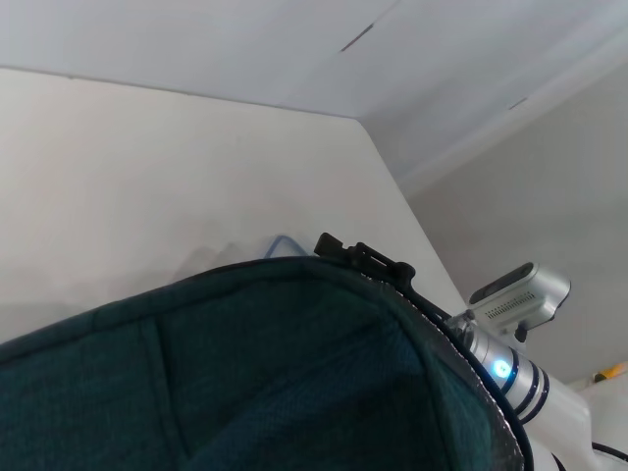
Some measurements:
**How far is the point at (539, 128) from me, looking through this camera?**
Its depth is about 5 ft.

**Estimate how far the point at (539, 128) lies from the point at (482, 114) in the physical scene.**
Around 1 ft.

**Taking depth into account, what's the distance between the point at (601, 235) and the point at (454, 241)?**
About 1 ft, straight-line.

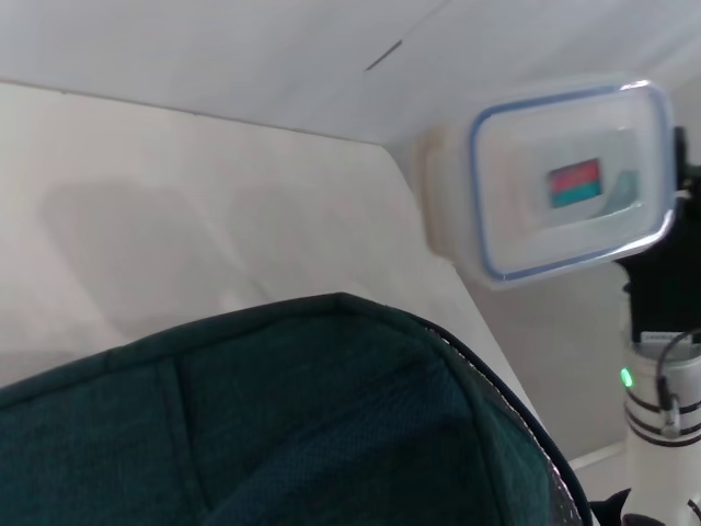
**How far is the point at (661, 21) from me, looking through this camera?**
Its depth is about 3 ft.

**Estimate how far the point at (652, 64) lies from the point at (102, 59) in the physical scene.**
Around 3 ft.

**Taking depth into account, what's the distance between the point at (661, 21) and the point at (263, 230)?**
About 2 ft, straight-line.

